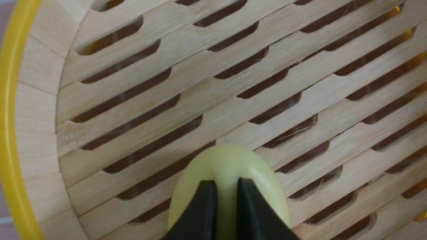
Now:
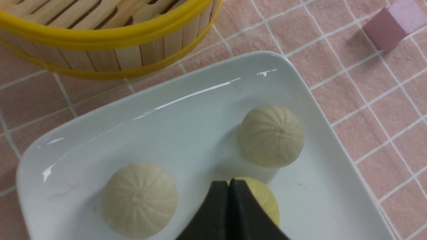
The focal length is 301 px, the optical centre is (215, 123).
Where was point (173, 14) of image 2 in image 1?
out of view
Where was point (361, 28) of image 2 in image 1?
out of view
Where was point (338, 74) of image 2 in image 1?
out of view
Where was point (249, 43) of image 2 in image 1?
out of view
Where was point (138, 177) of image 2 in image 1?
out of view
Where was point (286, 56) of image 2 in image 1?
out of view
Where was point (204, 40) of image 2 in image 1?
out of view
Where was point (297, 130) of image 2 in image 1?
out of view
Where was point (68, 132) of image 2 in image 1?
out of view
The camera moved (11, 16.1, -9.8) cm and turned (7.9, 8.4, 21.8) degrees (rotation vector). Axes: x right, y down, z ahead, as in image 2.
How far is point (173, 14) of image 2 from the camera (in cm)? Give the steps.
Same point in image 1: out of view, so can't triangulate
Estimated depth: about 20.5 cm
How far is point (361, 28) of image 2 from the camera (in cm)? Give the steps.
Same point in image 1: out of view, so can't triangulate
Estimated depth: about 33.0 cm
